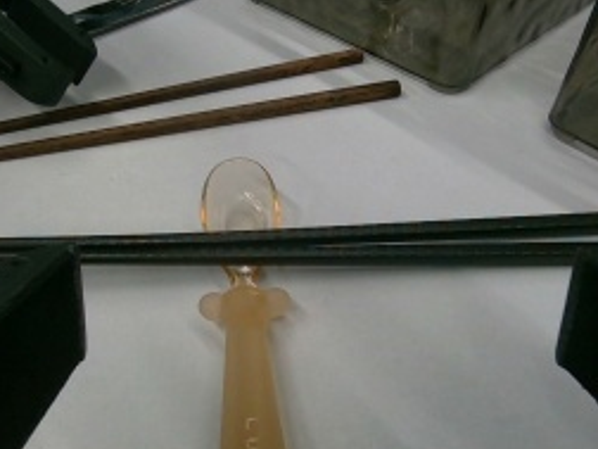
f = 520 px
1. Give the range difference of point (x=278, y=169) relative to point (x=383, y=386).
Around 6 centimeters deeper.
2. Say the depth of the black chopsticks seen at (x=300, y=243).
I'd estimate 17 centimeters.
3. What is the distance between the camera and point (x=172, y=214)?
Maybe 19 centimeters.
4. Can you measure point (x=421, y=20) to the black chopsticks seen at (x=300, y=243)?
It's about 12 centimeters.
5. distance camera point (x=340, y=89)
23 centimeters or so.
